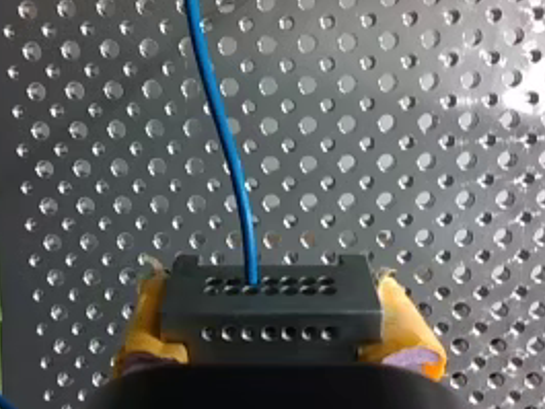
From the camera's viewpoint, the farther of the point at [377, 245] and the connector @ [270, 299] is the point at [377, 245].
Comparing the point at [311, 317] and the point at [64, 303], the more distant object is the point at [64, 303].
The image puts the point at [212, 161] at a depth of 13 inches.
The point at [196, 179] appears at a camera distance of 13 inches.
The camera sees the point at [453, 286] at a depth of 13 inches.
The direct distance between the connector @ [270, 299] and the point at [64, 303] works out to 10 inches.
